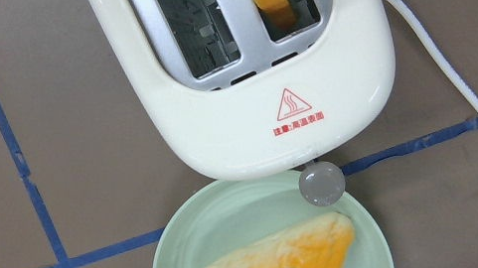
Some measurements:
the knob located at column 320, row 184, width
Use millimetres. 24 millimetres
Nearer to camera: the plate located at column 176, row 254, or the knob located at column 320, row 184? the knob
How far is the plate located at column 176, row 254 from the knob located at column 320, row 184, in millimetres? 195 millimetres
